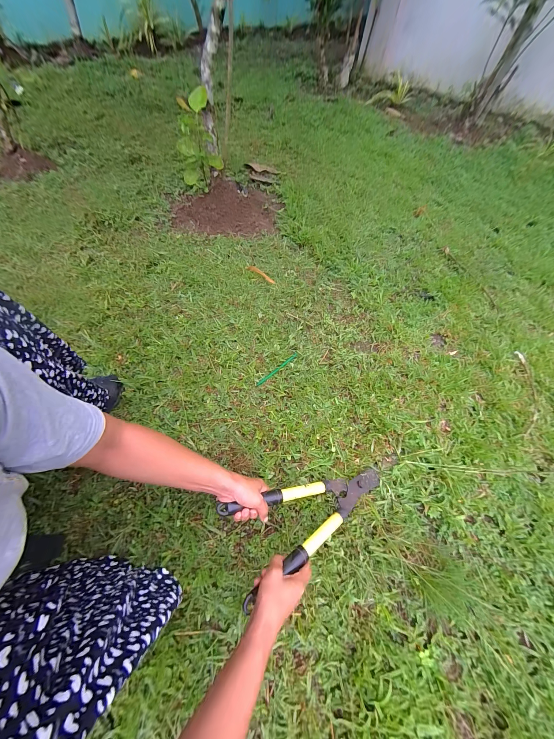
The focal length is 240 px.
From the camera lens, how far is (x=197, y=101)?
96.8cm

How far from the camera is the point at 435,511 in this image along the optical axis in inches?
23.05

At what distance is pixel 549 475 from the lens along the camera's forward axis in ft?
2.175

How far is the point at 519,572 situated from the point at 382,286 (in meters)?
0.933

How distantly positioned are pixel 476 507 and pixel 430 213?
4.910 feet

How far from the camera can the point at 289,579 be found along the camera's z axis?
39.7 cm

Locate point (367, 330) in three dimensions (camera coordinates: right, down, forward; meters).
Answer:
(0.333, -0.145, 0.874)

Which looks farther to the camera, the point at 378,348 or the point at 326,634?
the point at 378,348

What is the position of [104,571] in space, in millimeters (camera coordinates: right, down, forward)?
(-319, 372, 437)

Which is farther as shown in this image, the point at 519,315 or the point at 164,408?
the point at 519,315

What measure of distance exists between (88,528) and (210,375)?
443 mm

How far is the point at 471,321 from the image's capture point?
0.934m

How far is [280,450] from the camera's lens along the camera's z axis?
0.633 meters

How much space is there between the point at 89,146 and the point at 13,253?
116.8 cm

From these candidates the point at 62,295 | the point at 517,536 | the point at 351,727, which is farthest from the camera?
the point at 62,295

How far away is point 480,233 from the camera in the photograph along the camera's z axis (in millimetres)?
1292

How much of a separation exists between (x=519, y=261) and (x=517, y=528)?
126.8 cm

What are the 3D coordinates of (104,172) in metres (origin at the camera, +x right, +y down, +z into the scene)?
(-1.036, -1.186, 1.427)

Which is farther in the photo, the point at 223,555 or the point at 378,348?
the point at 378,348

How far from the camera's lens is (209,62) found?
0.944 m

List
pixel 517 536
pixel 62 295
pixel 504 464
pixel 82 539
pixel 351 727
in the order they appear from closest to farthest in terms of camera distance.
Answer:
pixel 351 727 → pixel 82 539 → pixel 517 536 → pixel 504 464 → pixel 62 295

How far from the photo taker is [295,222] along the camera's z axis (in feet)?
3.753

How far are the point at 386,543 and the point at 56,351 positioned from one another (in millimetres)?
807
